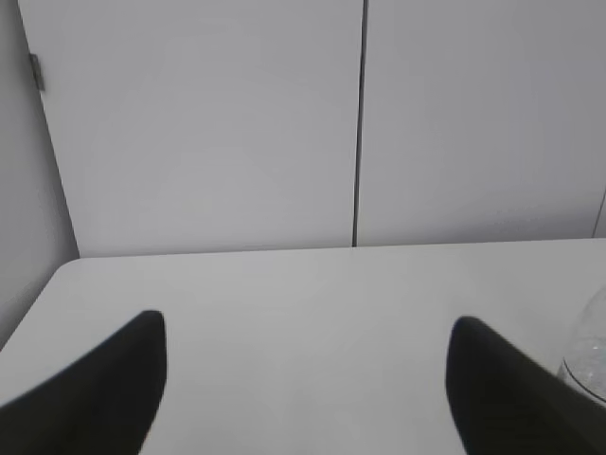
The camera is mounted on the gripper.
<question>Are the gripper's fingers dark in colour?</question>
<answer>Yes, both of the gripper's fingers look dark.</answer>
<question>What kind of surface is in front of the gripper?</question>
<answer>A plain, flat white surface</answer>
<question>Between the surface at (477, 67) and the spot near (589, 355), what's the distance (inches)? Reply in plain English.</question>
<answer>About 15.9 inches apart.</answer>
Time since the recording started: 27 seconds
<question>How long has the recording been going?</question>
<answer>The recording has been going for 27 seconds.</answer>
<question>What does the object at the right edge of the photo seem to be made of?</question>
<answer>Clear glass or plastic</answer>
<question>In terms of depth, which comes first from the camera: the spot near (589, 355) or the surface at (580, 35)? Reply in plain English.</question>
<answer>The spot near (589, 355) sits closer.</answer>
<question>Tell me the distance from the camera to the surface at (477, 67). Measure in inches. Reply in plain English.</question>
<answer>Its depth is about 23.4 inches.</answer>
